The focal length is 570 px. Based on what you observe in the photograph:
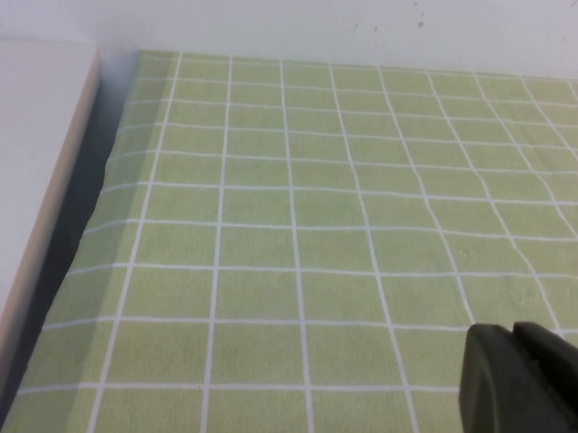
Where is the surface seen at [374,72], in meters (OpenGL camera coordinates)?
(0.084, 0.142, -0.565)

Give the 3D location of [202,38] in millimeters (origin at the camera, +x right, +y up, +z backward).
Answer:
(-82, 171, -545)

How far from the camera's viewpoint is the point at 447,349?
0.297 meters

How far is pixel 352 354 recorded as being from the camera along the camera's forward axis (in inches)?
11.35

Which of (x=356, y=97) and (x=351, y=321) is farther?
(x=356, y=97)

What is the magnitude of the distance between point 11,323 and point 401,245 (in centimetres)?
22.7

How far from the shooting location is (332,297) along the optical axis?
12.51 inches

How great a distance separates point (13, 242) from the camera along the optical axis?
1.076 feet

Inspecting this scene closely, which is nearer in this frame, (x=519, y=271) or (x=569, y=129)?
(x=519, y=271)

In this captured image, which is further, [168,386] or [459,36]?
[459,36]

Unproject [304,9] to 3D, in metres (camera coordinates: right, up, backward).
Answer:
(0.015, 0.195, -0.541)

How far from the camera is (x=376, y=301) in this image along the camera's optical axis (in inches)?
12.56

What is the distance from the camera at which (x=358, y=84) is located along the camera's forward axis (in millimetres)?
541

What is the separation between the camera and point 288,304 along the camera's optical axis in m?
0.310

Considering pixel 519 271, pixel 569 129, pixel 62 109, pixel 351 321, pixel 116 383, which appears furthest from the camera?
pixel 569 129

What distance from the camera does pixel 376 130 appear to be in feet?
1.555

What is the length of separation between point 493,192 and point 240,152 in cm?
18.8

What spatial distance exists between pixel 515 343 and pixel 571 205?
1.156ft

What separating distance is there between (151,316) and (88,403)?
5.5 cm

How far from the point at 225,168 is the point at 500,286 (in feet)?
0.652

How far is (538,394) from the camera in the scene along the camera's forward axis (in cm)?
8.3

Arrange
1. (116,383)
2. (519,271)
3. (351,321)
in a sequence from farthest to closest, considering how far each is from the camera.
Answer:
(519,271), (351,321), (116,383)

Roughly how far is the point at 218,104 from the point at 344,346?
10.33 inches
